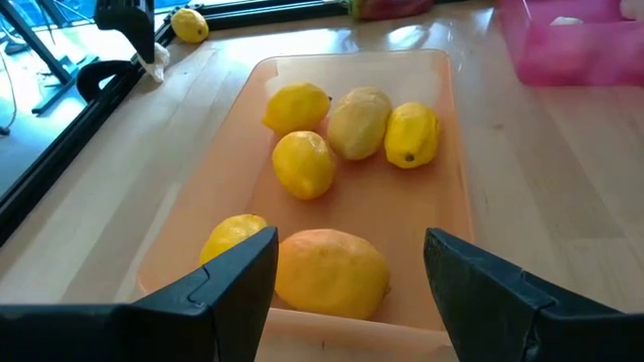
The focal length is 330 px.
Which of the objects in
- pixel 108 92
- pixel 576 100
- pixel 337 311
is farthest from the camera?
pixel 108 92

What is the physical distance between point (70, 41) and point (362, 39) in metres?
3.791

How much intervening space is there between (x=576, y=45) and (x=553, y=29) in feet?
0.093

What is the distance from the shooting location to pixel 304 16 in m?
0.547

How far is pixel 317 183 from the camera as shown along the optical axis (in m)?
0.256

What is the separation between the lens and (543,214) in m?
0.242

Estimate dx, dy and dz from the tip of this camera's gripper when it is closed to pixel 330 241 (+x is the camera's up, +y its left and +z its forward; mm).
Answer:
(-14, 7, 81)

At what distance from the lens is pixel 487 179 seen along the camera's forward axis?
0.273m

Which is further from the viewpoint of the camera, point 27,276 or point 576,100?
point 576,100

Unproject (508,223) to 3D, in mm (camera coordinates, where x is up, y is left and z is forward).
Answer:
(-29, -138, 242)

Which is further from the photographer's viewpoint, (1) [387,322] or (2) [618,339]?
(1) [387,322]

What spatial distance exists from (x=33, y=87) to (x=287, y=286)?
3.478 meters

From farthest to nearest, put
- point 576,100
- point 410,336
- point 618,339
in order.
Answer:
point 576,100
point 410,336
point 618,339

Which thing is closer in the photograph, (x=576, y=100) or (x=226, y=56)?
(x=576, y=100)

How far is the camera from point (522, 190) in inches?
10.22

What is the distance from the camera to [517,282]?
0.067 meters

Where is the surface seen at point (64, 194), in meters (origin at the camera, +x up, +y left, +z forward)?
(-0.011, 0.275, 0.340)

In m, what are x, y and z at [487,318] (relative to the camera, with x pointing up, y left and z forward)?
(-0.030, -0.036, 0.072)

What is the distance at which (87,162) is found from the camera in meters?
0.373

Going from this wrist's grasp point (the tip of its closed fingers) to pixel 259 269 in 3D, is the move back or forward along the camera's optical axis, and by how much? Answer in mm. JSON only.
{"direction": "back", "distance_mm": 29}

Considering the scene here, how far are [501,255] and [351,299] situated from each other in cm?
12.0

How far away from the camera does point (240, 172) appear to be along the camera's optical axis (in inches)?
11.37

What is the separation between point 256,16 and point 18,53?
386.7 cm

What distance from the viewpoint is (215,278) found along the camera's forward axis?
0.068 m

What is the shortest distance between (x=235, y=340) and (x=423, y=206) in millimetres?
216

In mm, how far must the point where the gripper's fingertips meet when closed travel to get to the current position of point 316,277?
80

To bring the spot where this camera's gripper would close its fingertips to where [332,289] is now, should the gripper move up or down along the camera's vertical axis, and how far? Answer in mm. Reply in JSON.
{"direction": "down", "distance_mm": 38}
